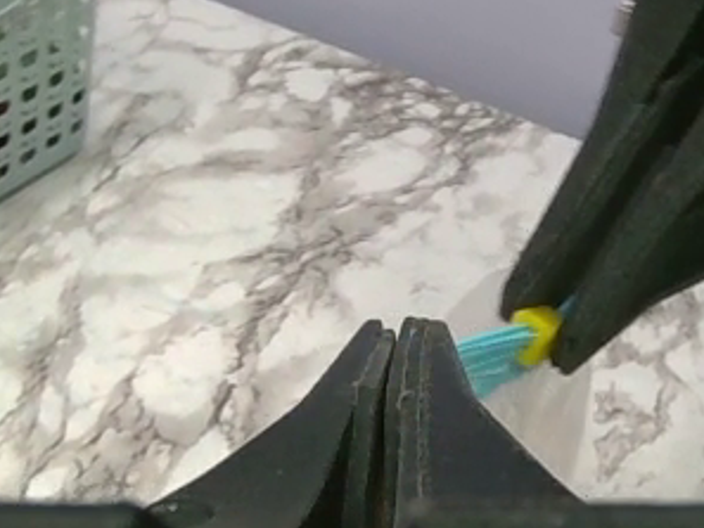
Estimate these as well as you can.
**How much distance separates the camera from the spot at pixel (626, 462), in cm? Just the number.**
49.1

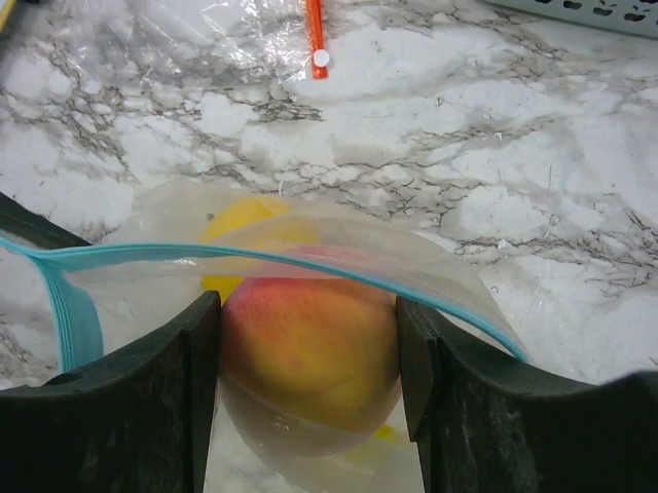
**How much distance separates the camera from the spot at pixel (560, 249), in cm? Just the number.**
31.2

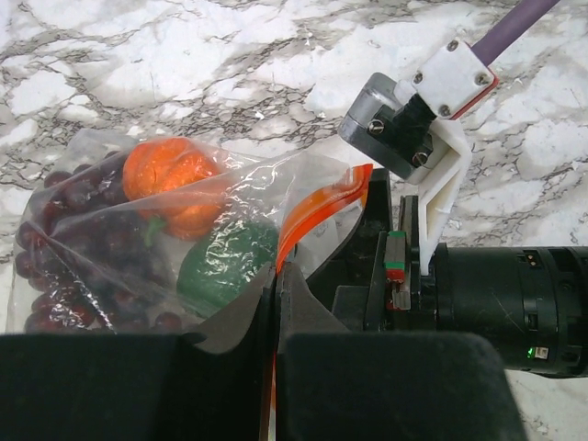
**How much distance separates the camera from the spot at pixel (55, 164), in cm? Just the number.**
30.5

